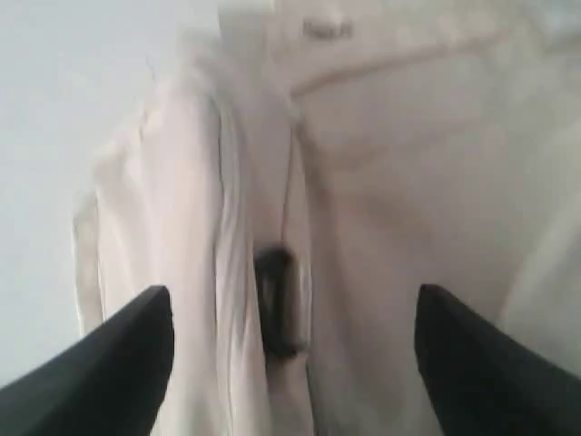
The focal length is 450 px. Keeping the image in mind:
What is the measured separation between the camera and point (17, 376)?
0.322 metres

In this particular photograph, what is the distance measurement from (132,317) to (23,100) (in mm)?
388

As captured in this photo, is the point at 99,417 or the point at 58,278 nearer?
the point at 99,417

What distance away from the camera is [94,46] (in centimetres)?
43.3

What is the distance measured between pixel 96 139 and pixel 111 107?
3.4cm

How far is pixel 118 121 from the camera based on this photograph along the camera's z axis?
1.335 feet

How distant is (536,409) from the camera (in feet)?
0.214

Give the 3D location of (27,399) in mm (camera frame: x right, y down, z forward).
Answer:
(-40, 31, 69)

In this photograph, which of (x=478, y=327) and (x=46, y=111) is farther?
(x=46, y=111)

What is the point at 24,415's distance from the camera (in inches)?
2.50

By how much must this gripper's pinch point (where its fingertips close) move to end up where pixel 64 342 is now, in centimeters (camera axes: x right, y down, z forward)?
(-16.8, 7.5, 21.4)

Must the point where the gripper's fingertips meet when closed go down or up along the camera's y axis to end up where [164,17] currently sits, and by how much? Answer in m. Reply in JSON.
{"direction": "up", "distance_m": 0.213}

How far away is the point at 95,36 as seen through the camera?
0.437 m

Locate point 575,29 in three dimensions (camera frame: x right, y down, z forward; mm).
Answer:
(202, -119, 319)

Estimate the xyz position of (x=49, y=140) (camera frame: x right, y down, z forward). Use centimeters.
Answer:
(-20.9, -5.0, 39.5)

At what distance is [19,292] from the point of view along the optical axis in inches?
13.61

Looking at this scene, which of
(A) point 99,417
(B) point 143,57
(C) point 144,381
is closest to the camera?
(A) point 99,417

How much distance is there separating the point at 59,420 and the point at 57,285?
1.059 feet

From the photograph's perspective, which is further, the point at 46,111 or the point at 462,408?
the point at 46,111

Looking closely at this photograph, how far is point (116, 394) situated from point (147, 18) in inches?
17.27

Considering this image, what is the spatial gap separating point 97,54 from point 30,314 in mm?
243

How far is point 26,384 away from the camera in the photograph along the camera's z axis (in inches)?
2.93

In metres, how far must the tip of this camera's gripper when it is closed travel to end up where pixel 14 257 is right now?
0.322

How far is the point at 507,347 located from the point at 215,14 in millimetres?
448

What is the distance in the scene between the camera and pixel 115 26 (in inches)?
17.46

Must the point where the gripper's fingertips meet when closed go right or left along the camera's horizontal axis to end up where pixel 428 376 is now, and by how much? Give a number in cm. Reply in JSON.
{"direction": "right", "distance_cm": 3.3}

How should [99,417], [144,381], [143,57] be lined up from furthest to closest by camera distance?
[143,57], [144,381], [99,417]
